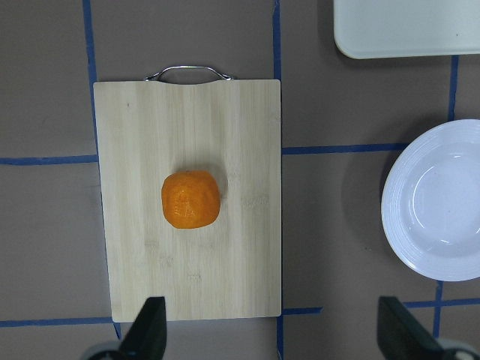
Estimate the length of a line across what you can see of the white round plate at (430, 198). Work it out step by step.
Actual size: about 20.3 cm
Edges: (430, 130), (430, 277)
Apparent size = 277 - 130 = 147 px
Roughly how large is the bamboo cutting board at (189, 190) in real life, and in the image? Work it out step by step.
Actual size: about 32.4 cm
Edges: (187, 85), (193, 319)
Apparent size = sqrt((193 - 187)^2 + (319 - 85)^2) = 234 px
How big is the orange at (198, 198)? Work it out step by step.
Actual size: about 6.8 cm
Edges: (162, 201), (220, 197)
Apparent size = sqrt((220 - 162)^2 + (201 - 197)^2) = 58 px
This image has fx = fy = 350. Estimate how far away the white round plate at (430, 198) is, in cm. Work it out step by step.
Distance = focal length * actual size / apparent size = 350 * 20.3 / 147 = 48.3 cm
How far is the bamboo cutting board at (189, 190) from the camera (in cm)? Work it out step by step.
Distance = focal length * actual size / apparent size = 350 * 32.4 / 234 = 48.5 cm
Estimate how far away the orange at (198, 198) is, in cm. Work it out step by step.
Distance = focal length * actual size / apparent size = 350 * 6.8 / 58 = 41.0 cm
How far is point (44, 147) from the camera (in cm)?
46.5
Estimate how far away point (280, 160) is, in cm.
46.6
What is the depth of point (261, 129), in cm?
45.8
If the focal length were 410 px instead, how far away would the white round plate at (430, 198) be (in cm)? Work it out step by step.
Distance = focal length * actual size / apparent size = 410 * 20.3 / 147 = 56.6 cm
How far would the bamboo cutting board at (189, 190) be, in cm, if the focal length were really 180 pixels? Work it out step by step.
Distance = focal length * actual size / apparent size = 180 * 32.4 / 234 = 24.9 cm
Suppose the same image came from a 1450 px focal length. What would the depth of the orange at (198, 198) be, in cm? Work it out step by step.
Distance = focal length * actual size / apparent size = 1450 * 6.8 / 58 = 170.0 cm
